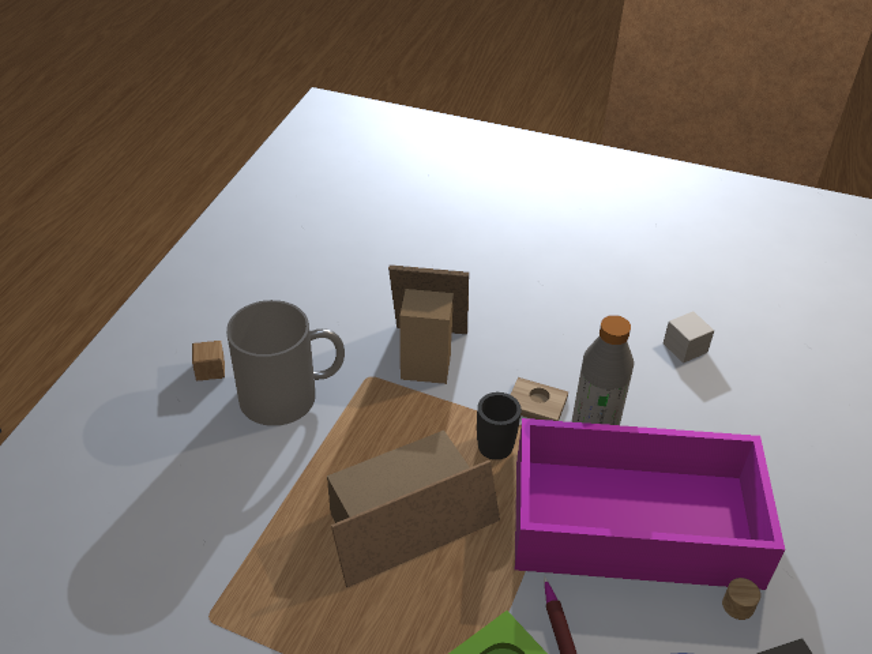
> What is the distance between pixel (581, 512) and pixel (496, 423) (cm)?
12.6
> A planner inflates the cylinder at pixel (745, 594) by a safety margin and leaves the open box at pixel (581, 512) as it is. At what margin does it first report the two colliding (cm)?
0.5
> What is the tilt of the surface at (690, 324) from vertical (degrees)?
90
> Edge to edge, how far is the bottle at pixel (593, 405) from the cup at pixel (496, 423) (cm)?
6.4
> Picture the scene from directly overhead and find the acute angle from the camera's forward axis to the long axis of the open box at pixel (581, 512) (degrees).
87
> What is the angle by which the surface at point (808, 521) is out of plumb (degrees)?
90
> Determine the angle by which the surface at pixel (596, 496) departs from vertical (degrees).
90
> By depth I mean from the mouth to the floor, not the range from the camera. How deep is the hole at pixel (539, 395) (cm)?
1.0
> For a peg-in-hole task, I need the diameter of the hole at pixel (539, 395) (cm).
2.3
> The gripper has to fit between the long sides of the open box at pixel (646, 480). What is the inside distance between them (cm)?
12.0
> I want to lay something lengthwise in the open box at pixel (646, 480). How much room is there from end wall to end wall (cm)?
22.8
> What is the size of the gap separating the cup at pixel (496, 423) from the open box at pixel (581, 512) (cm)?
0.7
